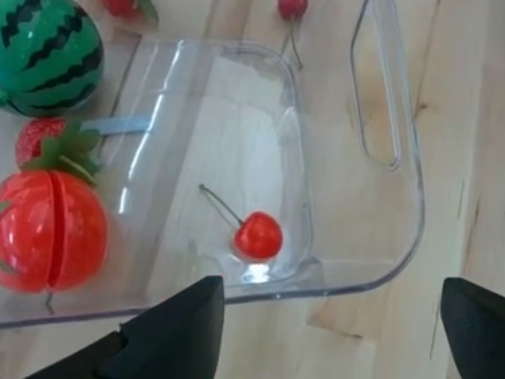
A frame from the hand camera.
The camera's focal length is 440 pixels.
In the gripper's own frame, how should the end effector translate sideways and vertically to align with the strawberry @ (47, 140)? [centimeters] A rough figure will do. 12 centimeters left; 2 centimeters up
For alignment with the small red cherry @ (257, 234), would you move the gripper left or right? left
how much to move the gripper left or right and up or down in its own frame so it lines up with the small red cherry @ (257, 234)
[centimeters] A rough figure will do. 3 centimeters left; 3 centimeters down
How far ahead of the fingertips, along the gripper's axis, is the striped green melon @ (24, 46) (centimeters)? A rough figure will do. approximately 10 centimeters
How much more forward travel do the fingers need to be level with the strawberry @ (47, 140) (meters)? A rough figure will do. approximately 0.10 meters
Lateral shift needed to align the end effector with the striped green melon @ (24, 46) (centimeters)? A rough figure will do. 12 centimeters left
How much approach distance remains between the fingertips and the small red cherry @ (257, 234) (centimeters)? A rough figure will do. approximately 11 centimeters
